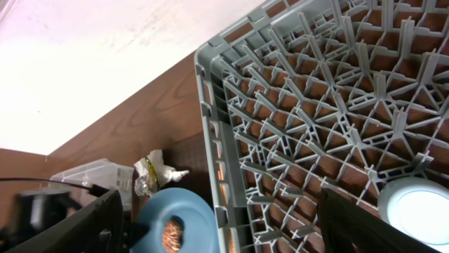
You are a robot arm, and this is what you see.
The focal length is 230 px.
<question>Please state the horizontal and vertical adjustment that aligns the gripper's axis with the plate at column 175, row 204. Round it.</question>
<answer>left by 0.10m; down by 0.29m</answer>
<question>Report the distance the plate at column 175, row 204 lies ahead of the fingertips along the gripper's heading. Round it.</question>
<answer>0.30m</answer>
